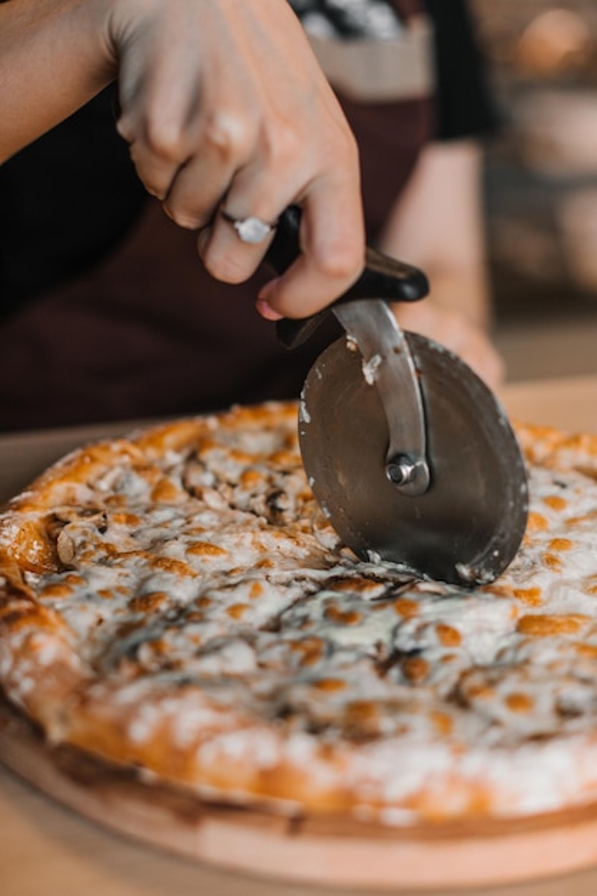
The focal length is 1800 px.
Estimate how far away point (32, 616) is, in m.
0.707
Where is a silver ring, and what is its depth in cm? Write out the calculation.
Pixel: (249, 228)
Edges: (222, 216), (269, 232)
Apparent size = sqrt((269 - 222)^2 + (232 - 216)^2) = 50 px
True size: about 1.9 cm
Depth = focal length * true size / apparent size = 1800 * 1.9 / 50 = 68.4 cm
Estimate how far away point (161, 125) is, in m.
0.659
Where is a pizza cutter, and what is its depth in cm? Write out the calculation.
Pixel: (404, 434)
Edges: (292, 208), (478, 583)
Apparent size = sqrt((478 - 292)^2 + (583 - 208)^2) = 419 px
True size: about 17.2 cm
Depth = focal length * true size / apparent size = 1800 * 17.2 / 419 = 73.9 cm
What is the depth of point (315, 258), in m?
0.681
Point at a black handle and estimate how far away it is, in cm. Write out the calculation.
Pixel: (362, 288)
Edges: (267, 262), (428, 289)
Apparent size = sqrt((428 - 267)^2 + (289 - 262)^2) = 163 px
True size: about 6.3 cm
Depth = focal length * true size / apparent size = 1800 * 6.3 / 163 = 69.6 cm
